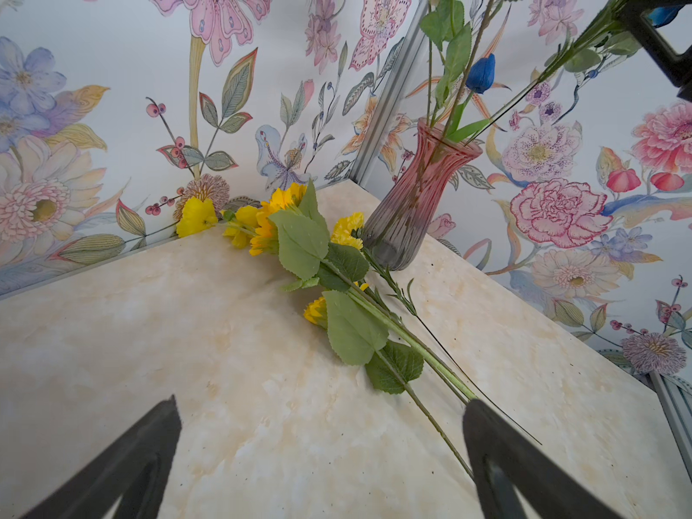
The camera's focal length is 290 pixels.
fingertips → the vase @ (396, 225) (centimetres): 40
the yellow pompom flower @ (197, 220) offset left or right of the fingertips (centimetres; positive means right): -18
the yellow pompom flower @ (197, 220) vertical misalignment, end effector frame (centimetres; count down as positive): 6
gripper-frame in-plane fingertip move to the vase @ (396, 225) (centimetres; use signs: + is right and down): [12, 9]
